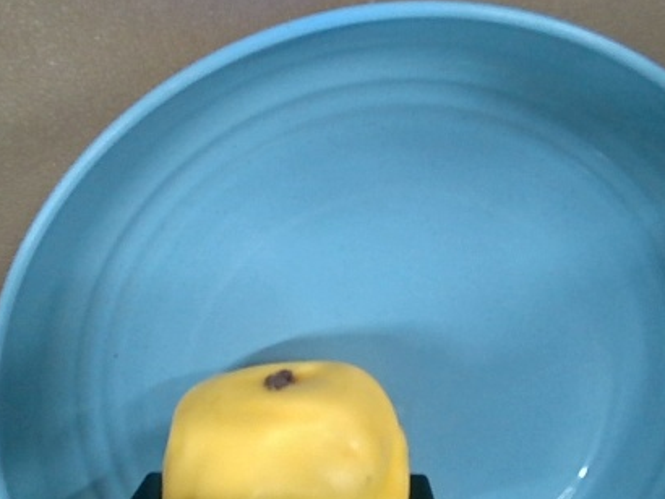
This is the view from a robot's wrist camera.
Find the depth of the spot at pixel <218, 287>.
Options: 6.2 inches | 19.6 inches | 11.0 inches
6.2 inches
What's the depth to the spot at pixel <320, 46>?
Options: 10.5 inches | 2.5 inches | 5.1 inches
5.1 inches
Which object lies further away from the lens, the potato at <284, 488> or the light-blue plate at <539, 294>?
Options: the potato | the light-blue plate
the light-blue plate
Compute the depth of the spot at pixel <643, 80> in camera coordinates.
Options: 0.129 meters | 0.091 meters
0.129 meters
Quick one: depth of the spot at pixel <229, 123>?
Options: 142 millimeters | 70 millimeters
142 millimeters
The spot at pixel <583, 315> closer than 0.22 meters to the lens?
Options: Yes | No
Yes
